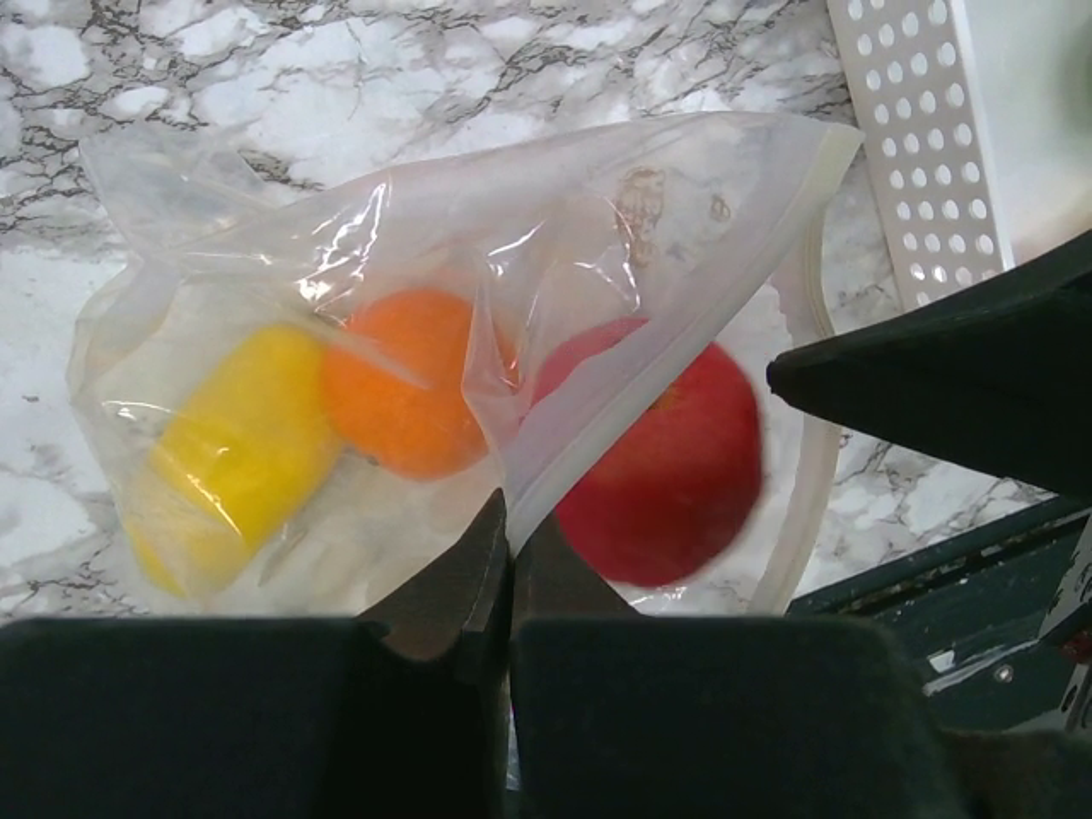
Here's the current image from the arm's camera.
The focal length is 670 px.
(1) For a person standing where the camera is and facing the same way, which hand, left or right, is farther from the yellow fruit @ (248, 447)?
Solution: right
(2) Hauling the orange fruit @ (418, 427) over to the yellow fruit @ (248, 447), which side of the orange fruit @ (418, 427) is the trailing side, left or right?
Solution: right
(3) With 12 o'clock as straight ahead, which is closer to the direction of the white basket @ (973, 89) for a viewer in front of the camera looking back at it: 9 o'clock or 3 o'clock?
Solution: 9 o'clock
(4) If someone blew on the white basket @ (973, 89) from the side facing away from the middle of the photo, which way would it drift in the image, right or left?
Solution: left
